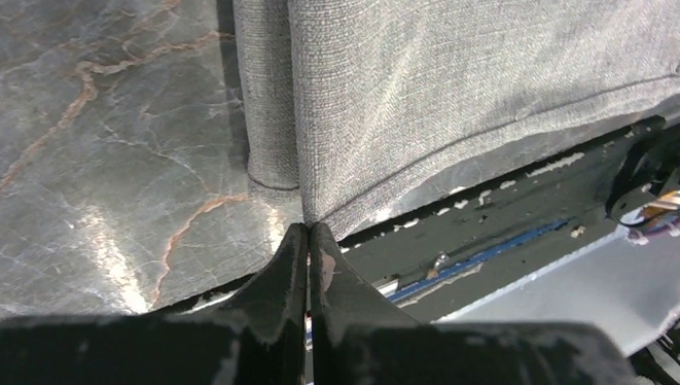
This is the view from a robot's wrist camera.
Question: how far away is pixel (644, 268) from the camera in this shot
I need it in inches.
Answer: 19.8 inches

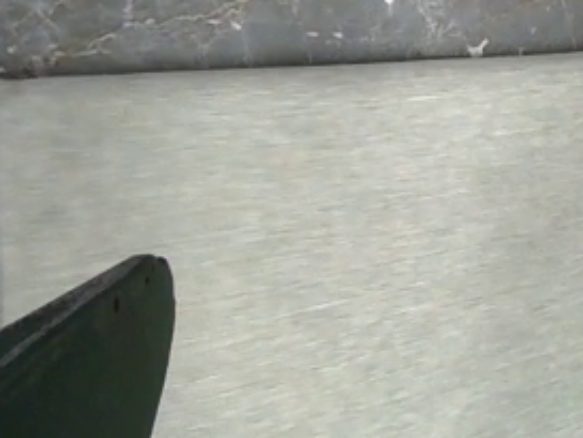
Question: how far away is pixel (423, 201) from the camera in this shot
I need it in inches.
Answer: 14.8 inches

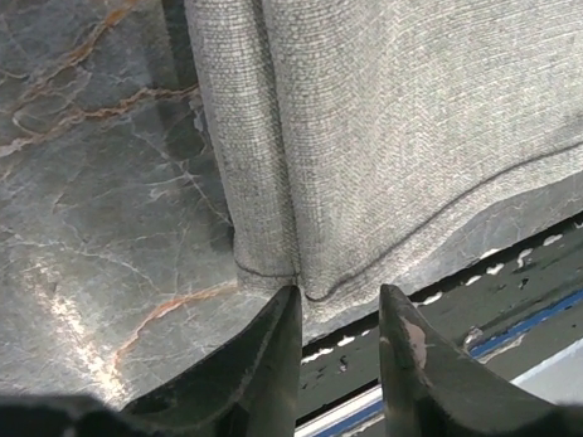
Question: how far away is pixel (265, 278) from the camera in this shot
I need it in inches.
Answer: 6.4 inches

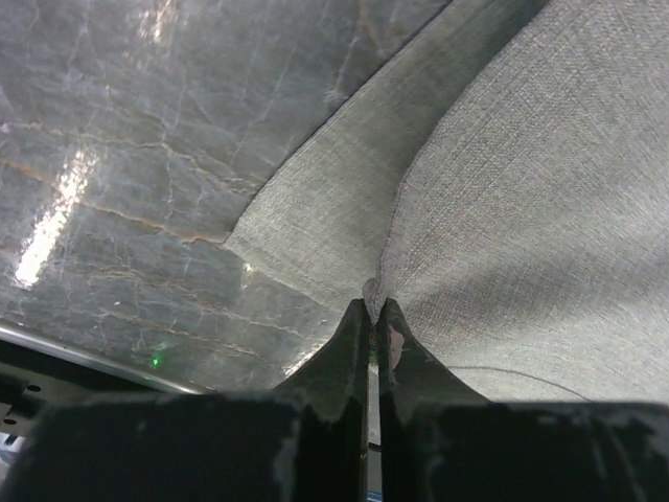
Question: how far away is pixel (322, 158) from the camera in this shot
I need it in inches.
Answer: 6.5 inches

